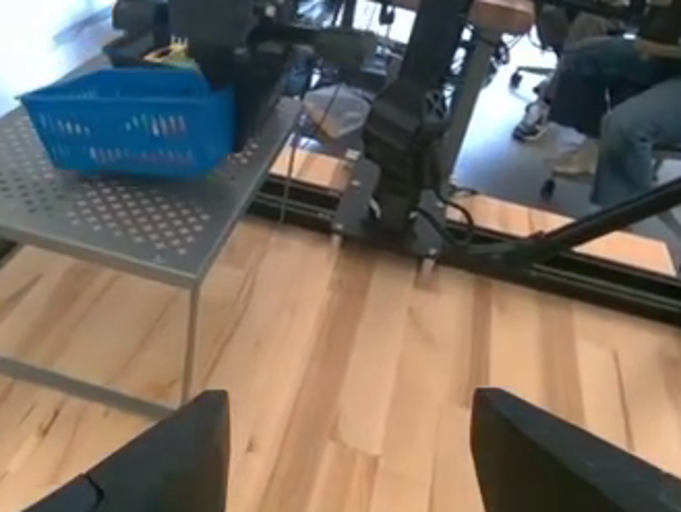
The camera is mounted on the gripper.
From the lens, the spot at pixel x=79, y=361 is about 0.56 m away.
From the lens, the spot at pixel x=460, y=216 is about 0.85 m away.
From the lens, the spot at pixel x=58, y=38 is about 3.34 m away.
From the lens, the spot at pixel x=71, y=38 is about 3.37 m away.
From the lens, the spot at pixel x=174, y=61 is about 0.51 m away.
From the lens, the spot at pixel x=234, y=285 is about 0.68 m away.
